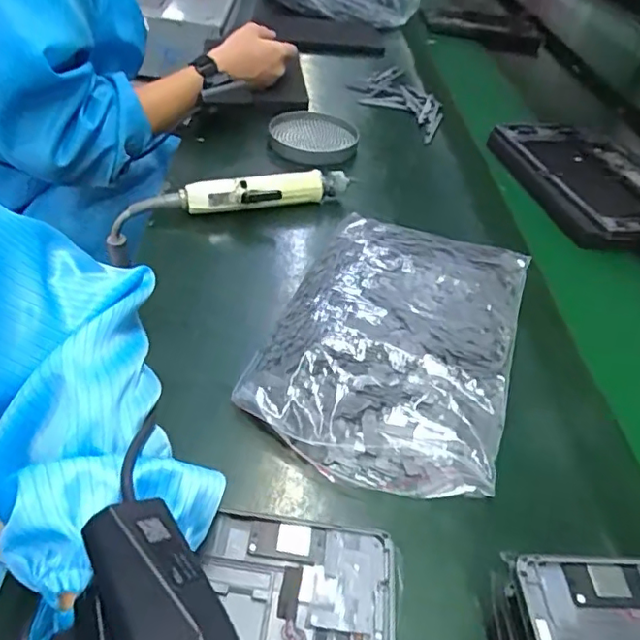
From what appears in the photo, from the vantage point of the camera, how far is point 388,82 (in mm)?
890

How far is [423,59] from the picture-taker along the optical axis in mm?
1090

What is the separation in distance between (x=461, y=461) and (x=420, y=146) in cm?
48.6

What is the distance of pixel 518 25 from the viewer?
4.054ft

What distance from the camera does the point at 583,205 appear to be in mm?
623

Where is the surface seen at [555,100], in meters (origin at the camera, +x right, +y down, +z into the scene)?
(0.446, -0.418, 1.036)

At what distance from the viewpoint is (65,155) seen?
586 mm

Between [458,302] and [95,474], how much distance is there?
1.057 ft

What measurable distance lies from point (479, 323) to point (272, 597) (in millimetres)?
263

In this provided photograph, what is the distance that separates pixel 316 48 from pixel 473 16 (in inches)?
18.66

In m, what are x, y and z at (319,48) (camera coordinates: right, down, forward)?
(-0.001, -0.512, 1.003)

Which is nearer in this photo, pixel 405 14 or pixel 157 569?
pixel 157 569

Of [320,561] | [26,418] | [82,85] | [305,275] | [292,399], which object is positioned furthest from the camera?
[82,85]

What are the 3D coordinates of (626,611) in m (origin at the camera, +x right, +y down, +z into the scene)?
(0.143, 0.135, 0.269)

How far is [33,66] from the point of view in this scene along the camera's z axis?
1.677 feet

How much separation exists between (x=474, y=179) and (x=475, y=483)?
427 mm

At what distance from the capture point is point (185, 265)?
528 millimetres

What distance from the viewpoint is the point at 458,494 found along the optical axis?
360 mm

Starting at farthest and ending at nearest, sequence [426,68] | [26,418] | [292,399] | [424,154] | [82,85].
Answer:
[426,68] → [424,154] → [82,85] → [292,399] → [26,418]

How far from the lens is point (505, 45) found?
123.0cm

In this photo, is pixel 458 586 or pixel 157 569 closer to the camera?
pixel 157 569

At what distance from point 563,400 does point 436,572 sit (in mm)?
175

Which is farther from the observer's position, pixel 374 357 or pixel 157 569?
pixel 374 357
